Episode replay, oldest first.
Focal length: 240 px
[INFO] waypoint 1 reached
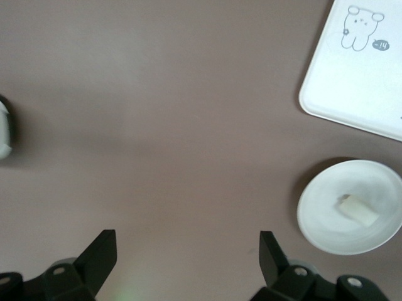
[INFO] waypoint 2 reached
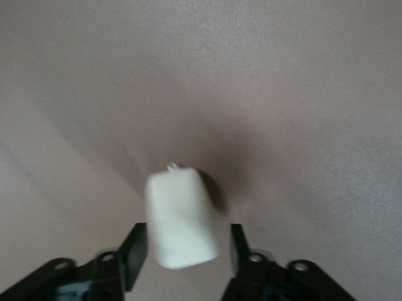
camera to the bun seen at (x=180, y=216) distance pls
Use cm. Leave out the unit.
15.4
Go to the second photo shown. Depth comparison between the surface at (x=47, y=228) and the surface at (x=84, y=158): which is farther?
surface at (x=47, y=228)
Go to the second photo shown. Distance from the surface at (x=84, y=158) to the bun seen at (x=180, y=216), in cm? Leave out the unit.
9.8
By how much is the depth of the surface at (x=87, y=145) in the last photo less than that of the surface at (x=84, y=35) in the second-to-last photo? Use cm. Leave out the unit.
25.2
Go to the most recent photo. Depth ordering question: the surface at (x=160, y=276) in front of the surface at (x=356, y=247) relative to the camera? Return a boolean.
false
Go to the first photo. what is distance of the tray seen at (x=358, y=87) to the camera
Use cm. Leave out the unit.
42.7
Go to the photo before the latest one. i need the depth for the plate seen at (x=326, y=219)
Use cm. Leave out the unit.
49.2
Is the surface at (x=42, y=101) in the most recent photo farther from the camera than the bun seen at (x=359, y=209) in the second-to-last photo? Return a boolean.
false
